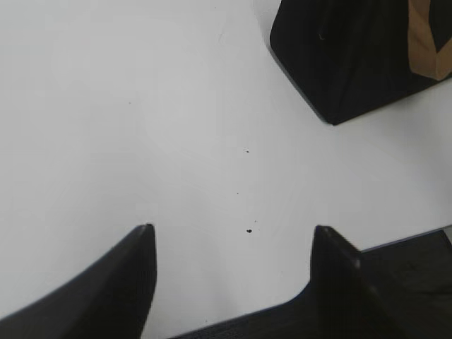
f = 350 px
Question: If the gripper moves 20 cm in the direction it points, is it still short of the bag at column 346, row 56, or not?
(a) Yes (b) No
Answer: a

Question: what sideways move puts the gripper in line with the bag at column 346, row 56?
(a) left 11 cm (b) right 11 cm
Answer: b

Question: In the eye-in-hand camera, how far vertically is the bag at column 346, row 56 from the gripper's approach line?
(a) up 4 cm (b) down 4 cm
Answer: a

